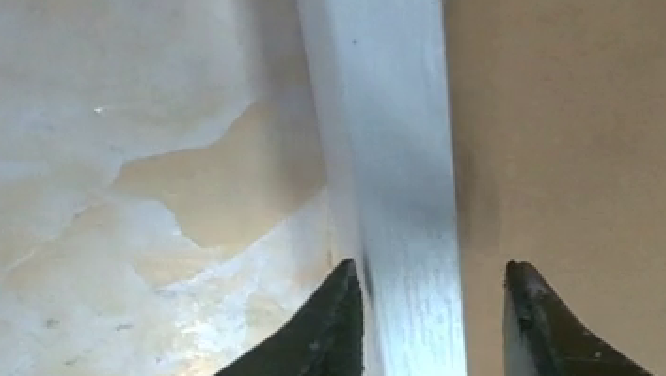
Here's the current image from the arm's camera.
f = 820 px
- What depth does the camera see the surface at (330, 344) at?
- 107 mm
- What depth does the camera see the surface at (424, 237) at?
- 153 mm
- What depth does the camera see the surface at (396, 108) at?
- 138 mm
